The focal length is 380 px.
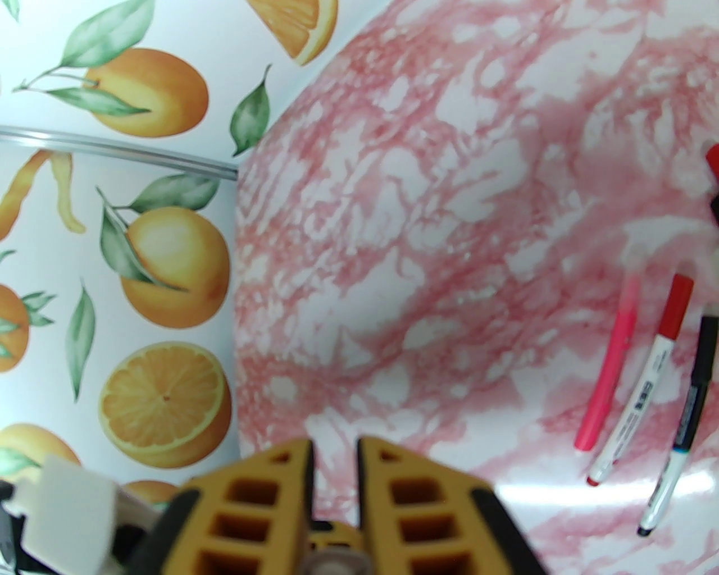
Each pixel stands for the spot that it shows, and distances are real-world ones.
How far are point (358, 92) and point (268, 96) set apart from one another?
0.884ft

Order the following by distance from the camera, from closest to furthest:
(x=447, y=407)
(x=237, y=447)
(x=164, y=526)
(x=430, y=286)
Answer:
(x=164, y=526) → (x=447, y=407) → (x=430, y=286) → (x=237, y=447)

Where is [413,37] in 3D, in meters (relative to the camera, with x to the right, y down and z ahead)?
(0.090, -0.277, 0.374)

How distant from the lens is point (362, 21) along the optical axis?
467mm

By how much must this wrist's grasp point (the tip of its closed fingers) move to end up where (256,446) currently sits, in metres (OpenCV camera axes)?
(-0.145, 0.260, 0.507)

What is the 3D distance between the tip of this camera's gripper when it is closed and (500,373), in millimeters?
209

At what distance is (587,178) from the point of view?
0.691 ft

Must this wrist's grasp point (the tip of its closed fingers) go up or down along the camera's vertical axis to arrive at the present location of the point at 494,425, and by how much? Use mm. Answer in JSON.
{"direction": "down", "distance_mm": 70}

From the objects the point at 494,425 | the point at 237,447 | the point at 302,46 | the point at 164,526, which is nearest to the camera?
the point at 164,526

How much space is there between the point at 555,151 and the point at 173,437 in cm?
80.0

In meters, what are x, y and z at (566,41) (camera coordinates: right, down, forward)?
(0.188, -0.188, 0.214)

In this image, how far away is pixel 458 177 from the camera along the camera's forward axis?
1.027ft

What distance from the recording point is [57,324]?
1.915ft

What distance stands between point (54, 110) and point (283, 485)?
0.855 m

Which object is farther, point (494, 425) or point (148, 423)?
point (148, 423)

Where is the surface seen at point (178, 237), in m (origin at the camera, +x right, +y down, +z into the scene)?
(-0.356, -0.075, 0.790)

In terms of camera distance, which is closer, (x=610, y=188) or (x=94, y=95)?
(x=610, y=188)

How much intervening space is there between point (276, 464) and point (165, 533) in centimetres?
3.2

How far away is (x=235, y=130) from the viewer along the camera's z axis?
74.6cm

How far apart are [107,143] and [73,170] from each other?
0.338ft

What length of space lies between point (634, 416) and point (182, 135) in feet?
2.844

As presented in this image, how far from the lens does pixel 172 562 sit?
38 millimetres

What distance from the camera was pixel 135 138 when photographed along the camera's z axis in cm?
71.2

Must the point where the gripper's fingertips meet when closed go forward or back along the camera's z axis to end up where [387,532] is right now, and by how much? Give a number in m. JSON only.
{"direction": "back", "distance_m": 0.040}

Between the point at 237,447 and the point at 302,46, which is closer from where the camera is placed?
the point at 302,46

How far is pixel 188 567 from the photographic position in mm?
39

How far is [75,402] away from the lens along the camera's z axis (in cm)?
56.7
